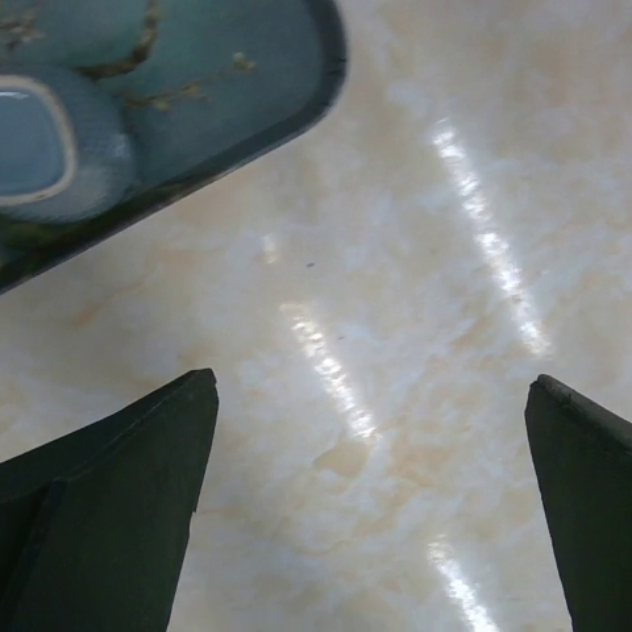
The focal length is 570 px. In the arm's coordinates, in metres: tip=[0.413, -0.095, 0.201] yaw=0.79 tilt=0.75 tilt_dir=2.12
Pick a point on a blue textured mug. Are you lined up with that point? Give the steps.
Blue textured mug: pixel (29, 150)
Where the gripper would land if it went straight down: (297, 305)
Offset right in the image ≈ -0.101 m
Offset up in the image ≈ 0.069 m
Image right, in the arm's axes = (cos(yaw), sin(yaw)) = (cos(0.79), sin(0.79)) = (0.704, 0.710)
Image up, in the arm's axes = (-sin(yaw), cos(yaw)) = (-0.710, 0.704)
Move = offset right * image right + offset up * image up = -0.101 * (0.704, 0.710) + 0.069 * (-0.710, 0.704) = (-0.120, -0.023) m
New position = tip + move = (0.413, -0.095) + (-0.120, -0.023) = (0.293, -0.118) m
Distance to move = sqrt((-0.120)^2 + (-0.023)^2) = 0.122 m
Lined up (within 0.02 m)? 0.122 >= 0.02, so no
